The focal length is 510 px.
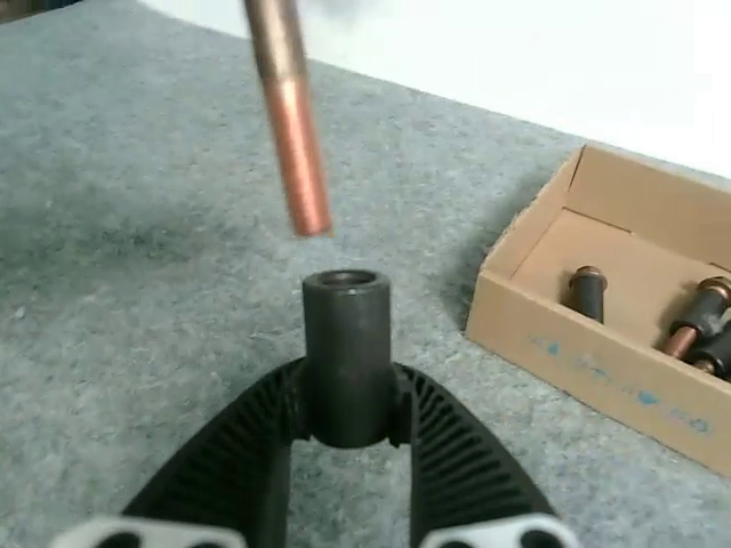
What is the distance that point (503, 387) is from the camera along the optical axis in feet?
0.857

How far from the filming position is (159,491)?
8.0cm

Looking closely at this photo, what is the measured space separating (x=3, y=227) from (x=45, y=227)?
0.085ft

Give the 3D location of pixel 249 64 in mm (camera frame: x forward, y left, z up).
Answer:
(533, 133, 217)

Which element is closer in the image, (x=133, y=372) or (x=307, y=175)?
(x=307, y=175)

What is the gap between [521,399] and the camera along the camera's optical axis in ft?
0.842

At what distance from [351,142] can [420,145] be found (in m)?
0.058

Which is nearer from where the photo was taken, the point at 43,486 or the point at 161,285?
the point at 43,486

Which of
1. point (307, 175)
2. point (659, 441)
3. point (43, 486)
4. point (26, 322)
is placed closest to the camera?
point (307, 175)

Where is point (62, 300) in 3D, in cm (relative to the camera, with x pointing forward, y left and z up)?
(28.9, 17.7, -1.5)

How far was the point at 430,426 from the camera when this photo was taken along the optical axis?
104mm

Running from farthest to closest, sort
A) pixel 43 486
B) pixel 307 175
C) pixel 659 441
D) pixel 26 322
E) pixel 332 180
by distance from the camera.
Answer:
pixel 332 180 → pixel 26 322 → pixel 659 441 → pixel 43 486 → pixel 307 175

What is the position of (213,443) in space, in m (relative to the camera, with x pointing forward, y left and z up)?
(0.092, 0.030, -0.030)

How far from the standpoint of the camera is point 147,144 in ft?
1.350

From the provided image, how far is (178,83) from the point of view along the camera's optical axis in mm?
493

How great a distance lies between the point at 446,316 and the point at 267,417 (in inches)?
7.88

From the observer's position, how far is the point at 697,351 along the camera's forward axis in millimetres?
266

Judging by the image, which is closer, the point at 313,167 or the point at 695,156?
the point at 313,167

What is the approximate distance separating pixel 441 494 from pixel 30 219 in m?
0.354

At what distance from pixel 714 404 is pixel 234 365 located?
218mm

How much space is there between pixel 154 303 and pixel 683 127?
1.346 ft

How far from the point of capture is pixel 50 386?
9.86 inches

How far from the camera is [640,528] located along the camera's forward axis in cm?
21.3
